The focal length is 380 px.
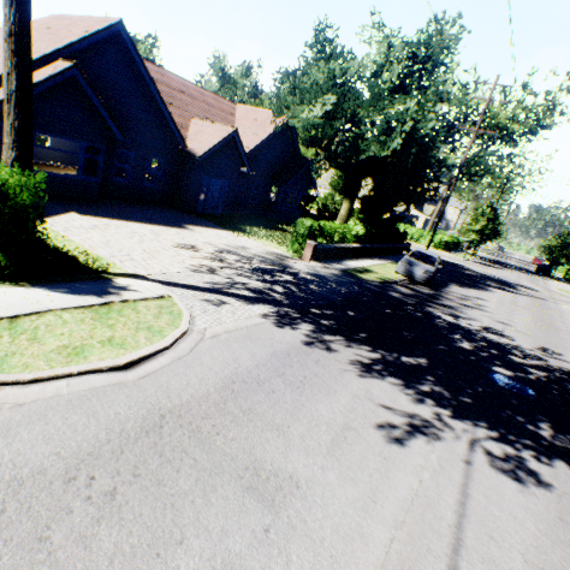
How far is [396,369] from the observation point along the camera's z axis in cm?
914

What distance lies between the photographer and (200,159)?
21.5 m

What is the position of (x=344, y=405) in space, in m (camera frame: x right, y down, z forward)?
(1.04, 2.16, 6.87)

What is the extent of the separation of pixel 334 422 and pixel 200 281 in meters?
6.21

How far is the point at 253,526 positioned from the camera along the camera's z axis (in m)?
3.98

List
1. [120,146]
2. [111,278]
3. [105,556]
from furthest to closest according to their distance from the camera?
[120,146], [111,278], [105,556]

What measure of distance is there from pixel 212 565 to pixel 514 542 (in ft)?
12.9

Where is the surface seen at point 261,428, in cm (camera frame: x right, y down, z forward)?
(-36, 212, 558)

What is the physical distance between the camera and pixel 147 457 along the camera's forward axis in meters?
4.39

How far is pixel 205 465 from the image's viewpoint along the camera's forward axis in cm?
456

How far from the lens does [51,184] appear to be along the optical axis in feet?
51.9

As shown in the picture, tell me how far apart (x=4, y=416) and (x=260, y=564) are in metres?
3.35

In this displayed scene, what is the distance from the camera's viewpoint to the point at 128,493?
12.7 ft

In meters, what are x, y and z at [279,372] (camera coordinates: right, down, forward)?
(-0.12, 1.68, 7.34)

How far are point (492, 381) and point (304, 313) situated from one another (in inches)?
204

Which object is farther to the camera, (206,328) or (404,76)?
(404,76)

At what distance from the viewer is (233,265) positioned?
1412 centimetres

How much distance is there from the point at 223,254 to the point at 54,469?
38.8 ft

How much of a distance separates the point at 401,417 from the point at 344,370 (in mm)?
1560

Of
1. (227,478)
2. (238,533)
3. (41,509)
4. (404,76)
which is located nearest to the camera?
(41,509)

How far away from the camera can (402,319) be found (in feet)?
44.6

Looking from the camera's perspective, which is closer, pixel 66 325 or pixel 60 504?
pixel 60 504

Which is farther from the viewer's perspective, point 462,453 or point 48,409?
point 462,453
